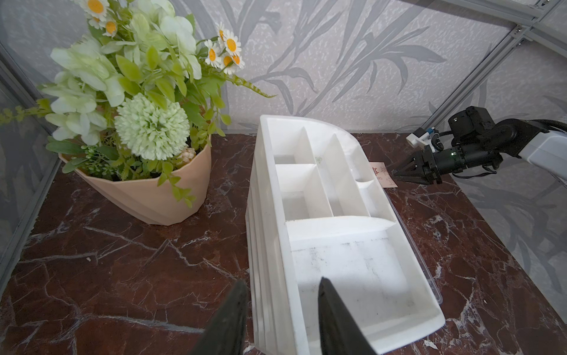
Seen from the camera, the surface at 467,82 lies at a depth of 69 cm.
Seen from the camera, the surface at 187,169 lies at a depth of 29 cm.
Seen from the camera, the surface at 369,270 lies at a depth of 23 cm.
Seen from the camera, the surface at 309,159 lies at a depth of 26 cm.
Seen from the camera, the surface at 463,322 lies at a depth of 43 cm.
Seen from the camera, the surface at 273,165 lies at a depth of 21 cm.
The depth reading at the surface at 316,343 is 18 cm.
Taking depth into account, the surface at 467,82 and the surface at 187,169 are 92 cm apart.
